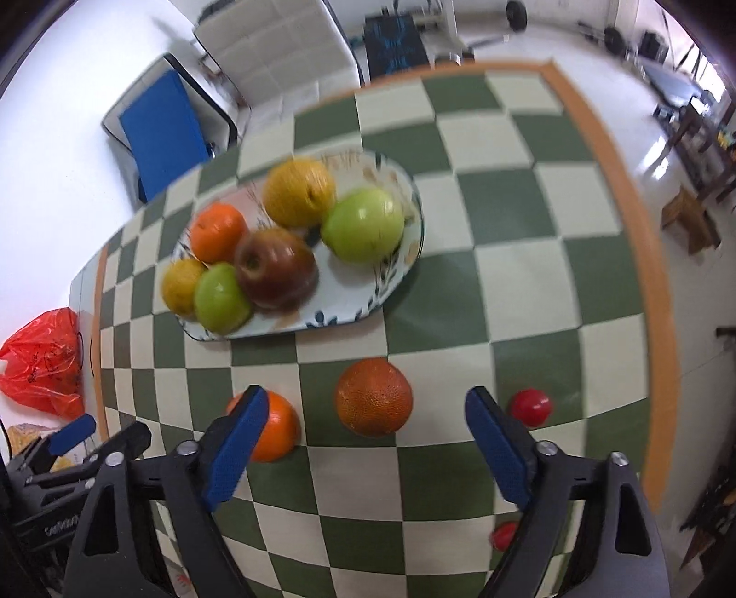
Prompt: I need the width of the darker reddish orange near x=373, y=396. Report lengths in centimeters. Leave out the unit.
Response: 5.1

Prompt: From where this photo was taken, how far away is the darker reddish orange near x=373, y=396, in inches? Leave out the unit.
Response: 6.6

